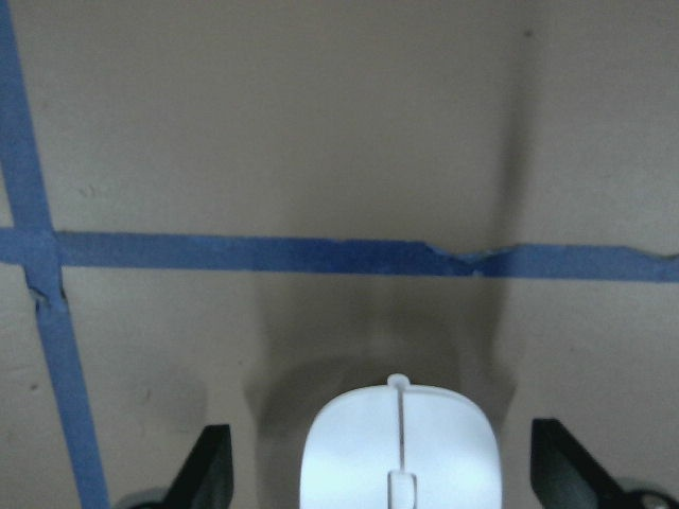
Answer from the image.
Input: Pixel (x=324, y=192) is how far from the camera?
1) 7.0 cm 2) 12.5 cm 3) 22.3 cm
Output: 2)
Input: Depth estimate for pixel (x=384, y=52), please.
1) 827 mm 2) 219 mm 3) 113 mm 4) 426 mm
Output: 3)
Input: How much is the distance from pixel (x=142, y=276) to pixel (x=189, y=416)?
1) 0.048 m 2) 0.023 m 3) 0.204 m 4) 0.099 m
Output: 1)
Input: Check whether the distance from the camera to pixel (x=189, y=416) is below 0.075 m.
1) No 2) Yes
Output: 1)
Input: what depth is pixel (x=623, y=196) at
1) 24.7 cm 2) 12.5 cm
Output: 2)
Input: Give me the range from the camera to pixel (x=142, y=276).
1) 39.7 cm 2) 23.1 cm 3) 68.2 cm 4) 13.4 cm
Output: 4)
